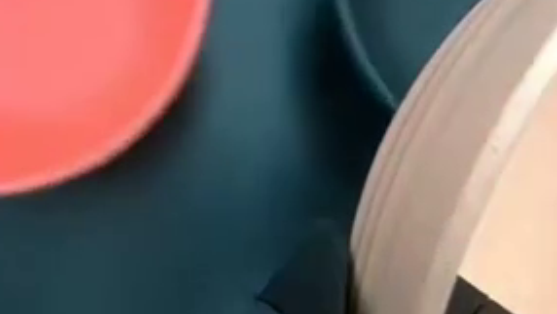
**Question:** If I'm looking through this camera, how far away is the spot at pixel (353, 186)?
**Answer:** From the lens, the spot at pixel (353, 186) is about 292 millimetres away.

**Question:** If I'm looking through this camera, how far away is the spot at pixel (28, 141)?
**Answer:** From the lens, the spot at pixel (28, 141) is about 233 millimetres away.

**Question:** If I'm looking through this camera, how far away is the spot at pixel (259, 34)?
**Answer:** From the lens, the spot at pixel (259, 34) is about 292 millimetres away.

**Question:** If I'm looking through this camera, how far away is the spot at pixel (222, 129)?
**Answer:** From the lens, the spot at pixel (222, 129) is about 287 millimetres away.

